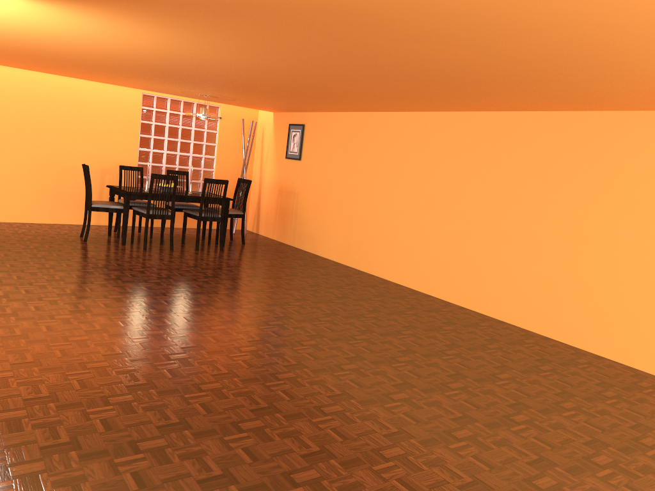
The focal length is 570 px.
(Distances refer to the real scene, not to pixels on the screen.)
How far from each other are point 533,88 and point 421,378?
1.87m

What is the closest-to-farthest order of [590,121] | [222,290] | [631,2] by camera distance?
[631,2] → [590,121] → [222,290]

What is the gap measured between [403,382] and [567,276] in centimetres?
189

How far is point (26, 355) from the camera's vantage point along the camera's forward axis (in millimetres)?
2819

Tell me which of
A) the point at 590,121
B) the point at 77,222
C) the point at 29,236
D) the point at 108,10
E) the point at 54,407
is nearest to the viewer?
the point at 54,407

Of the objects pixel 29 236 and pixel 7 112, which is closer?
pixel 29 236

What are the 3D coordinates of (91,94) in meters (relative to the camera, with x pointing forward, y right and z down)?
(6.85, -2.85, -1.82)

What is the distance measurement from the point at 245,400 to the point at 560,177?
299cm

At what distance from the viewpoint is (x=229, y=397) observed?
2624mm

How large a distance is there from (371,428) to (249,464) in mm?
632

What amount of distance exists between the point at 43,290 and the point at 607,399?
3.70 metres

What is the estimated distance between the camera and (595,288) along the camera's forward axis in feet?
13.3

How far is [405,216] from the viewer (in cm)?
567

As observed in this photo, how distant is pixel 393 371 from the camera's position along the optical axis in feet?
10.6

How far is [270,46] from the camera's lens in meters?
3.13

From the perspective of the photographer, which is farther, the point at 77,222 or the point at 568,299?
the point at 77,222

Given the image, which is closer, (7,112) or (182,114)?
(7,112)

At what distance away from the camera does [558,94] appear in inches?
141

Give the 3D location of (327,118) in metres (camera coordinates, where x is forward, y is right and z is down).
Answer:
(6.78, 0.00, -1.52)

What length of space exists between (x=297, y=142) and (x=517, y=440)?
5.38 m

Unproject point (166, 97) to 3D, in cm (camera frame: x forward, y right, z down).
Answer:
(739, -210, -193)

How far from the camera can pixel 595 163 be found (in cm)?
408

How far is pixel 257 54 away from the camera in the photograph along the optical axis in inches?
135
